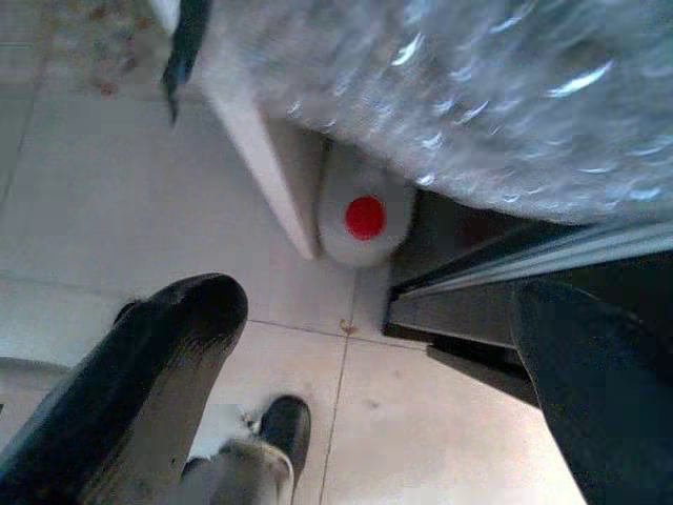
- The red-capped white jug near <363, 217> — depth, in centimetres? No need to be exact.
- 54 centimetres
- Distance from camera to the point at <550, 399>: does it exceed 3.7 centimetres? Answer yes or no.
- yes
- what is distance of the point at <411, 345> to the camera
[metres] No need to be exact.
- 0.65 metres
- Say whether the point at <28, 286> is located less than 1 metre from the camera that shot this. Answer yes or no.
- yes
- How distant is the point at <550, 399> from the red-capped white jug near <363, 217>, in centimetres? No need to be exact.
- 46 centimetres
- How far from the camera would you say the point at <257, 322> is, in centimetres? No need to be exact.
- 65 centimetres
